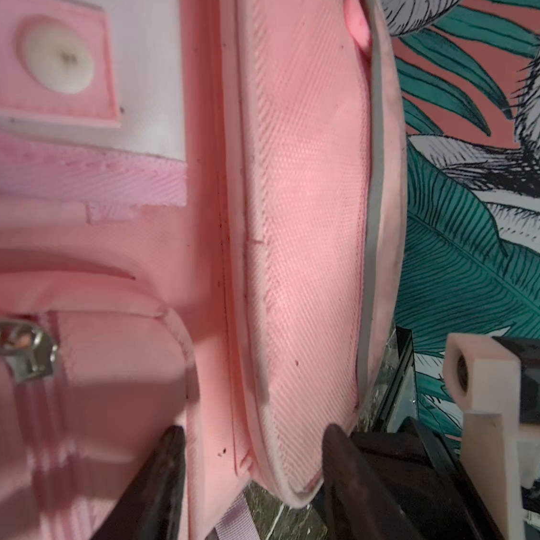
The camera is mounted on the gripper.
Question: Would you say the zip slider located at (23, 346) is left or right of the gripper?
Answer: For alignment with the zip slider located at (23, 346), the direction of travel is left.

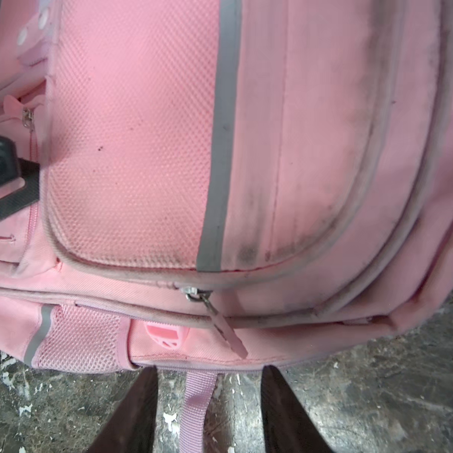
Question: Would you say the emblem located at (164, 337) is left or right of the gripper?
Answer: For alignment with the emblem located at (164, 337), the direction of travel is left.

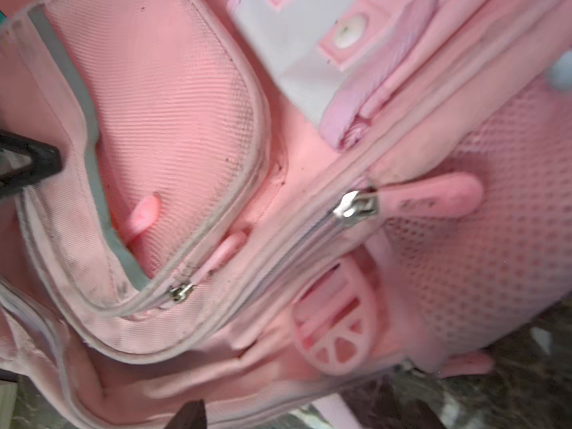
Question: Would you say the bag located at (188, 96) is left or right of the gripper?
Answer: For alignment with the bag located at (188, 96), the direction of travel is left.

